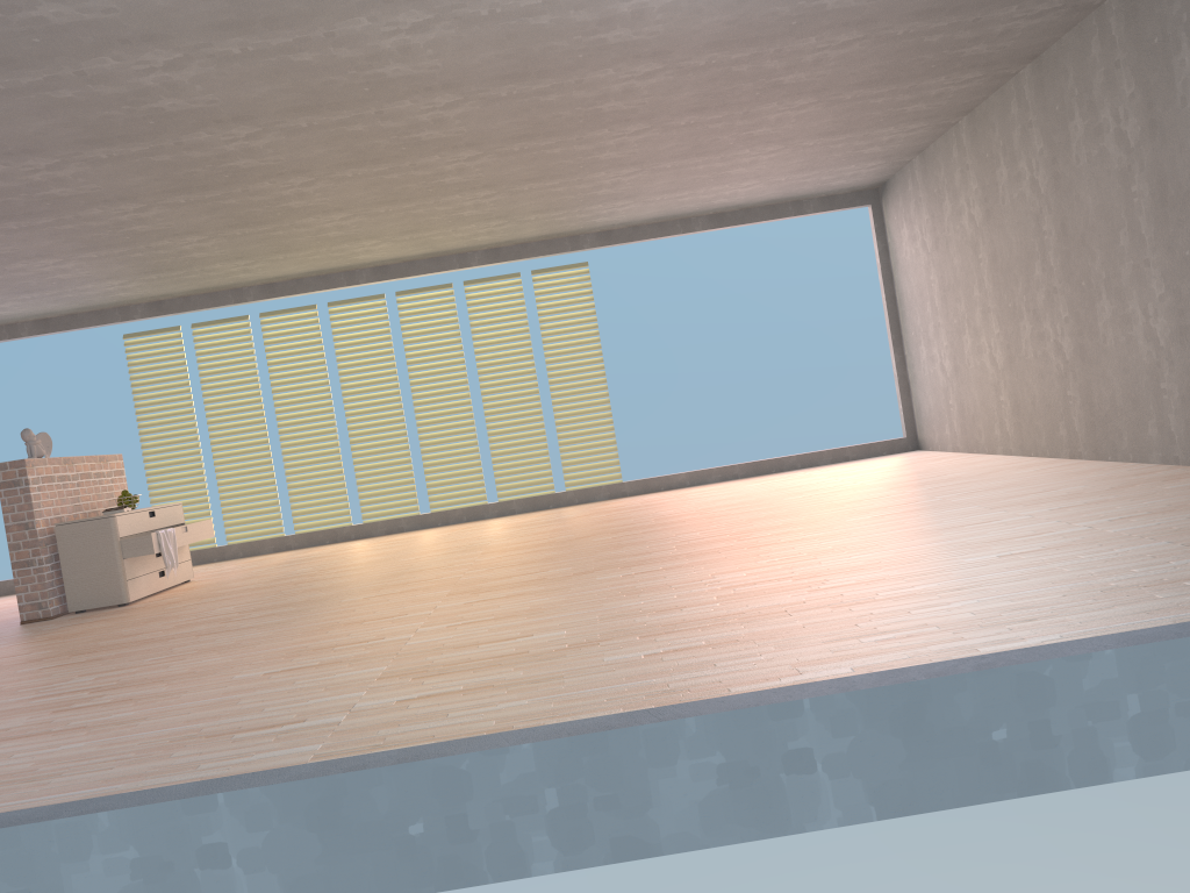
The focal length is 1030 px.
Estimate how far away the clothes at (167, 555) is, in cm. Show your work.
Opposite edges: (164, 529), (174, 574)
Real span ~ 31.7 cm
Span in pixels = sqrt((174 - 164)**2 + (574 - 529)**2) = 46 px
Depth = focal length * real span / span in pixels = 1030 * 31.7 / 46 = 709.8 cm
